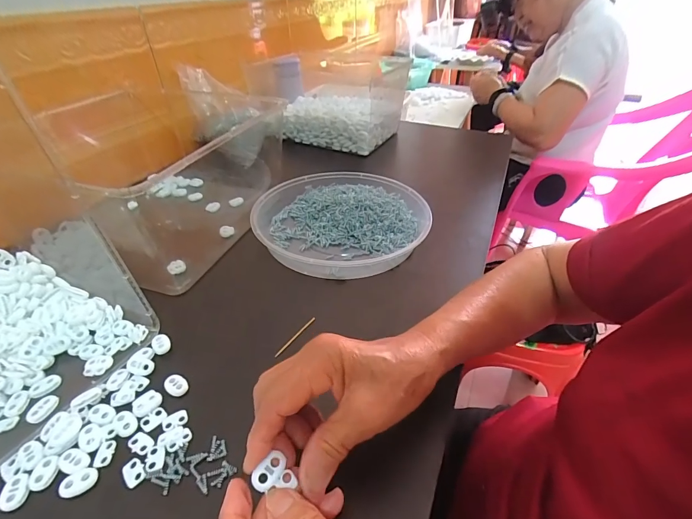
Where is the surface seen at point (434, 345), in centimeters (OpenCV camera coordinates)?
(6.1, 5.9, 24.0)

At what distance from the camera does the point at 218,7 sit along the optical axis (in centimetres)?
73.8

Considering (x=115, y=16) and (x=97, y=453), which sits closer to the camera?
(x=97, y=453)

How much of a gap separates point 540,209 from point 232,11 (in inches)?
40.09

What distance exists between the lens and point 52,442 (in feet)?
0.864

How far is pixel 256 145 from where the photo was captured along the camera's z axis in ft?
2.226

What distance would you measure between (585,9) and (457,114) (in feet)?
1.575

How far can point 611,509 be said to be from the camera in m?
0.202

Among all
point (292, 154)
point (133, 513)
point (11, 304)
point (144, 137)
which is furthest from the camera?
point (292, 154)

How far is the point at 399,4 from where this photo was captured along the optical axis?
176.0 cm

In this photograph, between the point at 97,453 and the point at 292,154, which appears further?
the point at 292,154

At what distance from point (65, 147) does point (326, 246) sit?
43.4cm

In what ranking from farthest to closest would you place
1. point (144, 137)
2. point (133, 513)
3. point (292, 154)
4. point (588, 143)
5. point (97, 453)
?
1. point (588, 143)
2. point (292, 154)
3. point (144, 137)
4. point (97, 453)
5. point (133, 513)

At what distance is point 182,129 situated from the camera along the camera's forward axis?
690 millimetres

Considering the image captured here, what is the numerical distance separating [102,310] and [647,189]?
1380mm

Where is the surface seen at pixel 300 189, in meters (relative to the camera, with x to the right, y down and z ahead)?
(-0.072, -0.111, 0.555)

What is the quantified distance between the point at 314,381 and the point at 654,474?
192mm

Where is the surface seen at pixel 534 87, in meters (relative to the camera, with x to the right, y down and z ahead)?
(0.525, -0.480, 0.979)

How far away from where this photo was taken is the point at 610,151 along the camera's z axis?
4.403ft

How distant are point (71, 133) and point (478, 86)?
1131mm

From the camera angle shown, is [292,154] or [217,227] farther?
[292,154]

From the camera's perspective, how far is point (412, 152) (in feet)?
2.639

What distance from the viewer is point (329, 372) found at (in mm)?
205
